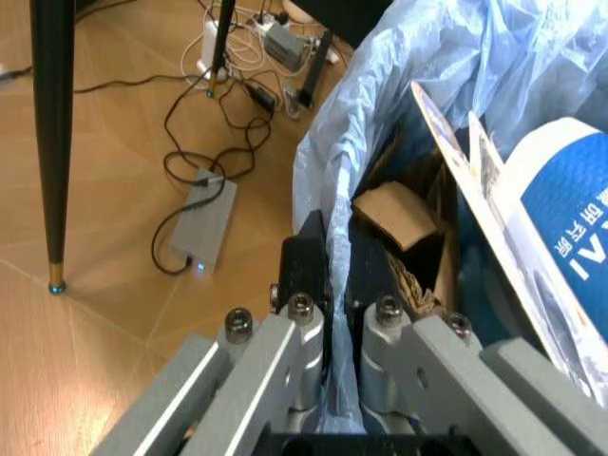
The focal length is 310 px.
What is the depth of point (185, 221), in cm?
91.5
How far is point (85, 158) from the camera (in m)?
0.92
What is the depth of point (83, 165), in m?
0.91
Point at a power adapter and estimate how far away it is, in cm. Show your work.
Location: (204, 222)
Endpoints: (185, 211), (227, 228)
Apparent span = sqrt((227 - 185)^2 + (228 - 211)^2) = 45 px
True span ≈ 13.1 cm
Distance from the camera = focal length * true span / apparent span = 310 * 13.1 / 45 = 90.2 cm
